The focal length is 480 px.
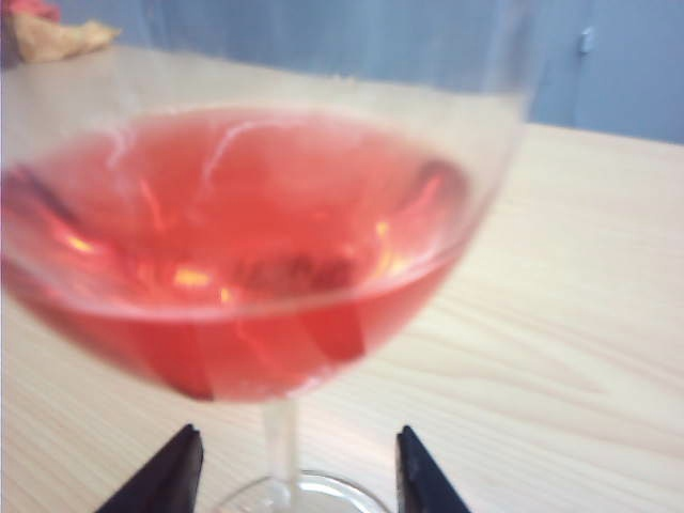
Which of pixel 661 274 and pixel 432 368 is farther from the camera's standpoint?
pixel 661 274

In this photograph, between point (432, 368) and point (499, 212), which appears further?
point (499, 212)

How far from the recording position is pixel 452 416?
0.198m

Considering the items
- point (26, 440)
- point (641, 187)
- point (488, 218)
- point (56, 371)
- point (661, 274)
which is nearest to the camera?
point (26, 440)

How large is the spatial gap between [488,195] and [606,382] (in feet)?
0.621

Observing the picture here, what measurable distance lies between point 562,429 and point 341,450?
0.088 metres

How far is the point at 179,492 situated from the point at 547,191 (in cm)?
35.4

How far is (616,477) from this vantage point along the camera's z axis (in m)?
0.175

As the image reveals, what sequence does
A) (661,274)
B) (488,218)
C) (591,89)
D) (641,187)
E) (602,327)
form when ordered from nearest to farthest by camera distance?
(602,327), (661,274), (488,218), (641,187), (591,89)

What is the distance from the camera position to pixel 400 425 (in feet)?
0.636

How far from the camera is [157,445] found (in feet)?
0.613

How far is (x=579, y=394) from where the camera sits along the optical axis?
0.679ft

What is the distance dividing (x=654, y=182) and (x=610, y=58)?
1.252m

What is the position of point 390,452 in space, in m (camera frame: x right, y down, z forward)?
(0.016, 0.074, 0.184)

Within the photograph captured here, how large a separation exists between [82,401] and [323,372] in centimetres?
10.1

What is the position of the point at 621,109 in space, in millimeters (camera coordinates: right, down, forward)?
(815, -433, 1456)

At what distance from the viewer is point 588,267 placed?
0.944 ft

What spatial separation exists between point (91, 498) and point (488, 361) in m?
0.166

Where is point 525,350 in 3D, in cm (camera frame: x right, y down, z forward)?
(8.3, 4.5, 23.0)

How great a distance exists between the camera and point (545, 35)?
4.841 feet

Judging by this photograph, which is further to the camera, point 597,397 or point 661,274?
point 661,274

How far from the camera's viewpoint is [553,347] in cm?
23.1

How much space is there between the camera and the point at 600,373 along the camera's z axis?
0.217 metres
